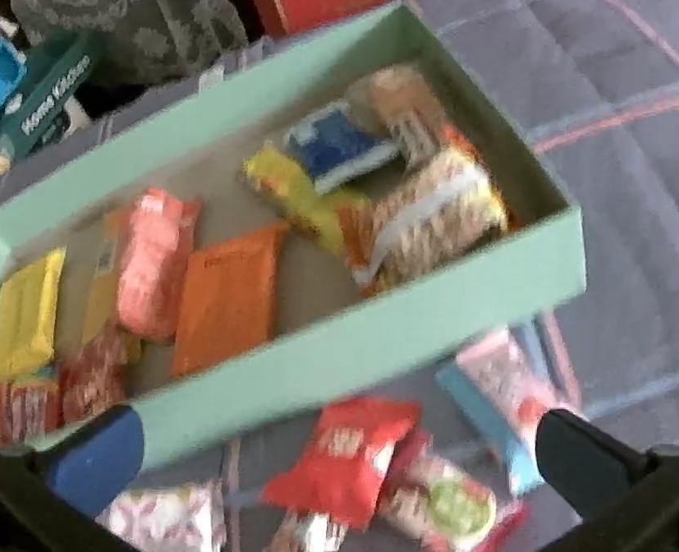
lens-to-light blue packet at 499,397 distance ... 251mm
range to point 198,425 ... 285mm
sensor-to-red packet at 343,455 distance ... 250mm
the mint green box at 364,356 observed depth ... 274mm
